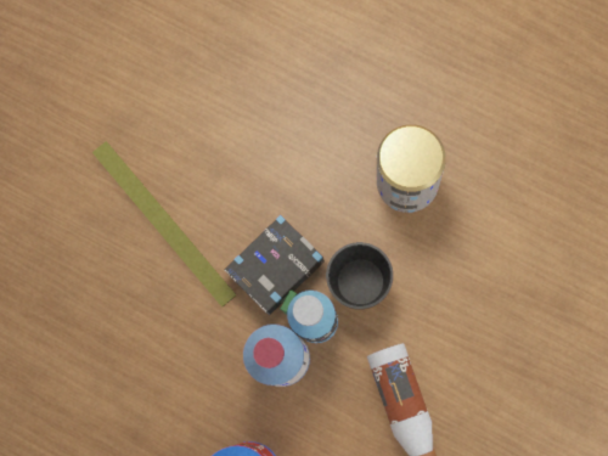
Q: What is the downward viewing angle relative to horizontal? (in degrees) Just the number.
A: 78
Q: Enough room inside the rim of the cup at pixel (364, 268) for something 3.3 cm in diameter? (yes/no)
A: yes
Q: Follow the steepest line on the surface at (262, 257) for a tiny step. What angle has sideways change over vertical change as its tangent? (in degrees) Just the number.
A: 90
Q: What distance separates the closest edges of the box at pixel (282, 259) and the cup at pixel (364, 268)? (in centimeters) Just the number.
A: 1.2
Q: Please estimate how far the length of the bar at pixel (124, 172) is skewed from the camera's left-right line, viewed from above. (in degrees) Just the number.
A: 50
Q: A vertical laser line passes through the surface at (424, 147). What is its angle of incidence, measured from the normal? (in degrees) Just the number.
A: 0
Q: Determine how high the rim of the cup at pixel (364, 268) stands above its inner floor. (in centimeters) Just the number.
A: 5.2
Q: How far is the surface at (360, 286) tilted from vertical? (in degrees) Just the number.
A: 90
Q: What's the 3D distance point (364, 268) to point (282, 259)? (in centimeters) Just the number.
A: 9.8
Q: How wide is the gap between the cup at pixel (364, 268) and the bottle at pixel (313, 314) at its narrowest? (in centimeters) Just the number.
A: 0.7
